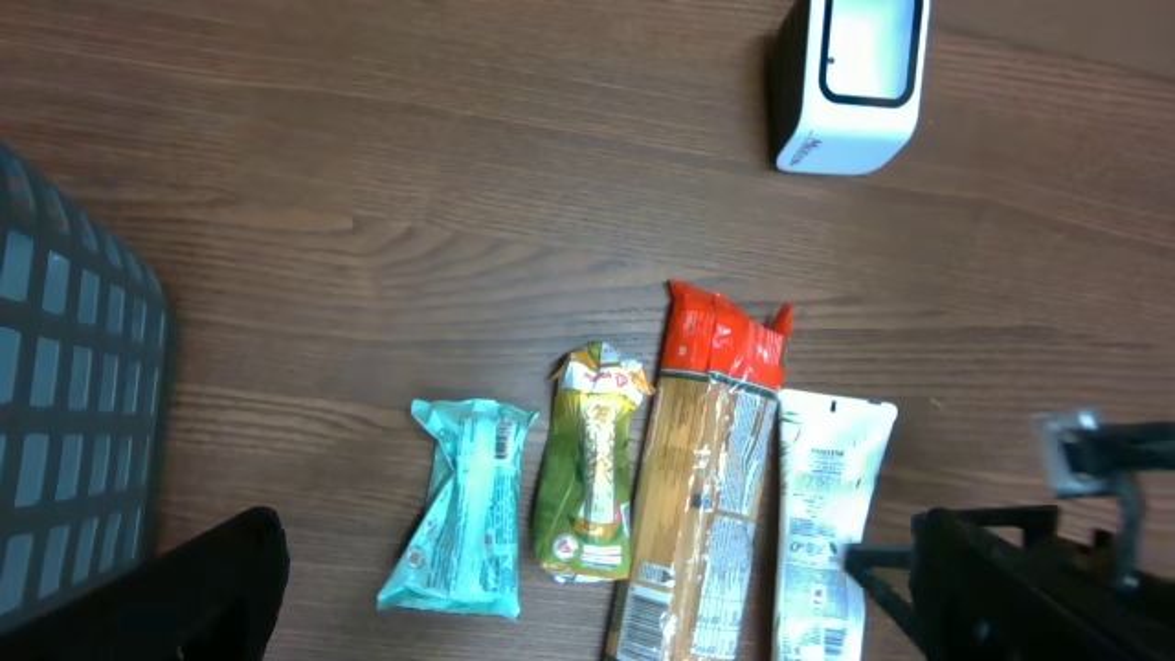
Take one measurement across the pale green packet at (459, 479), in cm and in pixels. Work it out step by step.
Actual size ≈ 12.1 cm
Edges: (447, 611), (467, 401)
Apparent size = sqrt((467 - 447)^2 + (611 - 401)^2) = 211 px
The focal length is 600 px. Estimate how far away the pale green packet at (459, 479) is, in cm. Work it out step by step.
Depth = focal length * actual size / apparent size = 600 * 12.1 / 211 = 34.4 cm
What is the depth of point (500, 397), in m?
0.395
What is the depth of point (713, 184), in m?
0.451
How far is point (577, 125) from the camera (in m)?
0.442
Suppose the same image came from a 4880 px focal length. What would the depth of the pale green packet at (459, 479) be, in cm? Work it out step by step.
Depth = focal length * actual size / apparent size = 4880 * 12.1 / 211 = 279.8 cm
